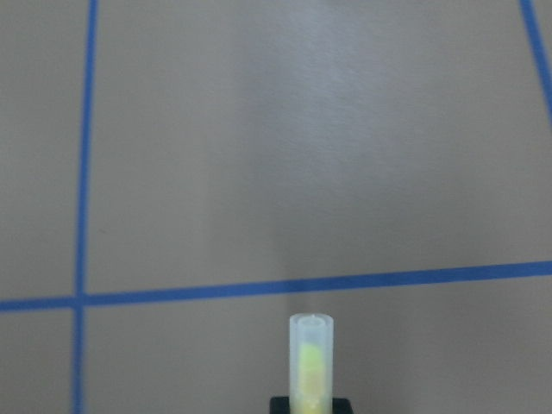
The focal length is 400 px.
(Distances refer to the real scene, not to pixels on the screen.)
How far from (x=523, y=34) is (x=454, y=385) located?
28.5 cm

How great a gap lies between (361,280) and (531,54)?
0.232 m

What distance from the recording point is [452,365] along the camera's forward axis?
0.285 meters

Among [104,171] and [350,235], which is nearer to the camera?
[350,235]

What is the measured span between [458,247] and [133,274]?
262mm

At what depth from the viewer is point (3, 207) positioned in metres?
0.368

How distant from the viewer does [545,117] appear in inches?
12.29

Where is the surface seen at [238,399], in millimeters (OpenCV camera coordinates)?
(-29, 147, 301)

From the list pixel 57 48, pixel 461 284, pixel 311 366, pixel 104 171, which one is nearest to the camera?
pixel 311 366

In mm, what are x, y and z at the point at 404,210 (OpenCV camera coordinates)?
(101, 4, 313)

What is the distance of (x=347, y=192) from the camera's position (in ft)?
1.059

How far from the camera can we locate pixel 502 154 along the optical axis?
1.020 ft

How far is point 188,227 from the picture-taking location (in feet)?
1.105

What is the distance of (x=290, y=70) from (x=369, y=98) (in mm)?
75

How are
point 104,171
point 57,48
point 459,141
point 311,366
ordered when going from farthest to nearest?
point 57,48, point 104,171, point 459,141, point 311,366

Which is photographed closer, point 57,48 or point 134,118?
point 134,118

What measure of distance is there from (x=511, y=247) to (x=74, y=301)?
0.352m

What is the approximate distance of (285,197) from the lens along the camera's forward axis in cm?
33.0

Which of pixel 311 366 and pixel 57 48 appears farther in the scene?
pixel 57 48

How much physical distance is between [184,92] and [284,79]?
0.304ft

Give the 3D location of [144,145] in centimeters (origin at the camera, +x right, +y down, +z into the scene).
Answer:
(-11.9, -5.4, 36.0)

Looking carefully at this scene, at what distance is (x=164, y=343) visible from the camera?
31.9 centimetres

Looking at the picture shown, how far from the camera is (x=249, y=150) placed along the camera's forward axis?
1.127ft
